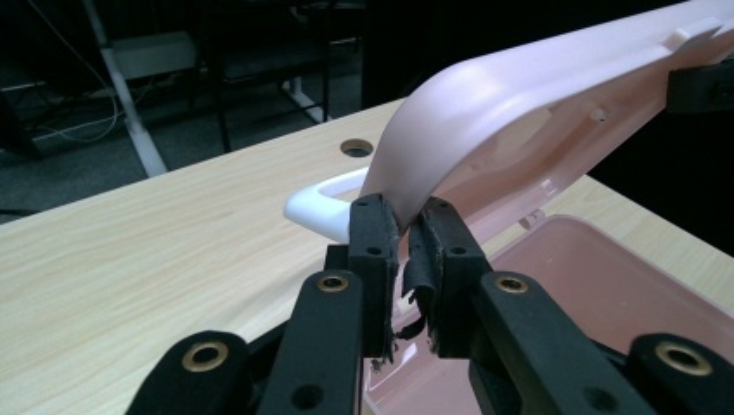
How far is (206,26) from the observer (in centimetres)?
110.7

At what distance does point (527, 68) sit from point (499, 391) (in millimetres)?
78

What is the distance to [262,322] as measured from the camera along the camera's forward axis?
0.345 metres

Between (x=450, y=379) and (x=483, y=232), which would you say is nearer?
(x=483, y=232)

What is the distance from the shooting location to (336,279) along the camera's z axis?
0.072 m

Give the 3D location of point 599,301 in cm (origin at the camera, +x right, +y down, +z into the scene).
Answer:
(18.7, 7.6, 30.0)

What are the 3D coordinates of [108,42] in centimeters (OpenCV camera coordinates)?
(-90.8, -58.1, 130.7)

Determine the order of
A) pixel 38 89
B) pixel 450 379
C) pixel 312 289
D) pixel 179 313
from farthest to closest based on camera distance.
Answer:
1. pixel 38 89
2. pixel 179 313
3. pixel 450 379
4. pixel 312 289

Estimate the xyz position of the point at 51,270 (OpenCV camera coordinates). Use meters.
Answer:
(-0.313, 0.062, 0.369)

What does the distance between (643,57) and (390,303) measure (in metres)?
0.123

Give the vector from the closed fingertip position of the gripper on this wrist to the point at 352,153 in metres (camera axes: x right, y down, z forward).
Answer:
(-0.032, -0.090, 0.452)

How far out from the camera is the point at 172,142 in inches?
62.56

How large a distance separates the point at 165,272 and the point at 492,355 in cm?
38.4

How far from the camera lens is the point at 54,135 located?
5.140 feet

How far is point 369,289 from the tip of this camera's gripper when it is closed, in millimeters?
38

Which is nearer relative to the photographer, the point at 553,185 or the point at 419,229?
the point at 419,229

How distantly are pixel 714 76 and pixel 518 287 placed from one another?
209mm

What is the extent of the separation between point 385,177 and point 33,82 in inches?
86.90

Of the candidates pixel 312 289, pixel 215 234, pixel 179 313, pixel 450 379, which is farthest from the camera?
pixel 215 234

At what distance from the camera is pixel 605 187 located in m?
0.524

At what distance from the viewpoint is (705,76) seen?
0.193 meters

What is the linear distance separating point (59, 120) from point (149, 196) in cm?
166.0

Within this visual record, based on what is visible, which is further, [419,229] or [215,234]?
[215,234]

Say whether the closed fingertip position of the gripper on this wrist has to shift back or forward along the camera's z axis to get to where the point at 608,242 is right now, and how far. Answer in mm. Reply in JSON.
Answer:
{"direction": "forward", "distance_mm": 164}

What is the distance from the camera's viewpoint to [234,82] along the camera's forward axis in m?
1.201

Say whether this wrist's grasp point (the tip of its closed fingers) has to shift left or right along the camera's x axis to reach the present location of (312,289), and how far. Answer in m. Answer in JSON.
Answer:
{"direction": "left", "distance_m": 0.019}

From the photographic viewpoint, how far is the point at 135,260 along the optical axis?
385 mm
